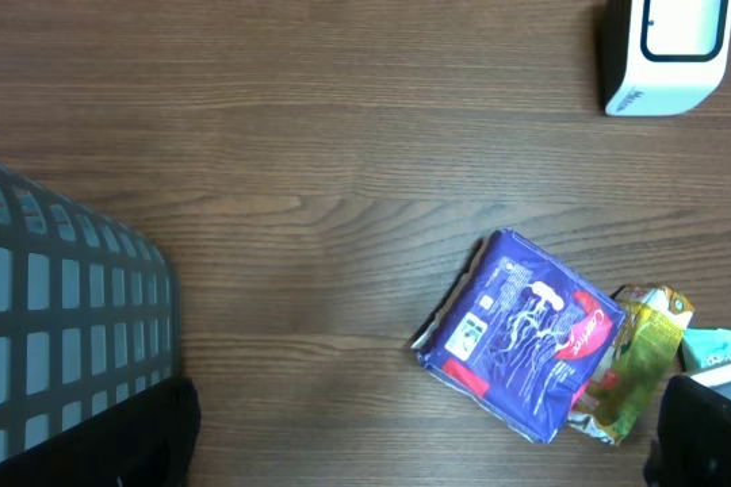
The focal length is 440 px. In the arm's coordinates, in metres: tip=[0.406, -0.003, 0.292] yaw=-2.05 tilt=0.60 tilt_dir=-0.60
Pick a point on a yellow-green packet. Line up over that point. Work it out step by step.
Yellow-green packet: pixel (611, 405)
Where the gripper would land: (394, 328)
Gap right in the image ≈ 0.174 m
Gap up in the image ≈ -0.058 m
Image right, in the arm's axes = (cos(yaw), sin(yaw)) = (cos(-2.05), sin(-2.05)) = (-0.461, -0.887)
Image up, in the arm's axes = (-sin(yaw), cos(yaw)) = (0.887, -0.461)
Move = gap right × image right + gap up × image up = 0.174 × (-0.461, -0.887) + (-0.058) × (0.887, -0.461) = (-0.132, -0.128) m
Goal = tip + move = (0.406, -0.003) + (-0.132, -0.128) = (0.274, -0.131) m
Distance to move = √((-0.132)² + (-0.128)²) = 0.184 m
Lined up before moving (within 0.02 m)? 0.184 ≥ 0.02, so no
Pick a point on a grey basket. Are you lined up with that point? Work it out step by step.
Grey basket: pixel (81, 277)
Where the gripper would land: (394, 328)
Gap right in the image ≈ -0.170 m
Gap up in the image ≈ 0.033 m
Image right, in the arm's axes = (cos(yaw), sin(yaw)) = (cos(-2.05), sin(-2.05)) = (-0.461, -0.887)
Image up, in the arm's axes = (-sin(yaw), cos(yaw)) = (0.887, -0.461)
Move = gap right × image right + gap up × image up = -0.170 × (-0.461, -0.887) + 0.033 × (0.887, -0.461) = (0.108, 0.136) m
Goal = tip + move = (0.406, -0.003) + (0.108, 0.136) = (0.514, 0.133) m
Distance to move = √(0.108² + 0.136²) = 0.174 m
Lined up (within 0.02 m)? 0.174 ≥ 0.02, so no
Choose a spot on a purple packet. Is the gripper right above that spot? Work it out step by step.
Purple packet: pixel (520, 333)
Where the gripper would land: (394, 328)
Gap right in the image ≈ 0.097 m
Gap up in the image ≈ 0.000 m
Image right, in the arm's axes = (cos(yaw), sin(yaw)) = (cos(-2.05), sin(-2.05)) = (-0.461, -0.887)
Image up, in the arm's axes = (-sin(yaw), cos(yaw)) = (0.887, -0.461)
Move = gap right × image right + gap up × image up = 0.097 × (-0.461, -0.887) + 0.000 × (0.887, -0.461) = (-0.045, -0.086) m
Goal = tip + move = (0.406, -0.003) + (-0.045, -0.086) = (0.361, -0.089) m
Distance to move = √((-0.045)² + (-0.086)²) = 0.097 m
Lined up (within 0.02 m)? 0.097 ≥ 0.02, so no
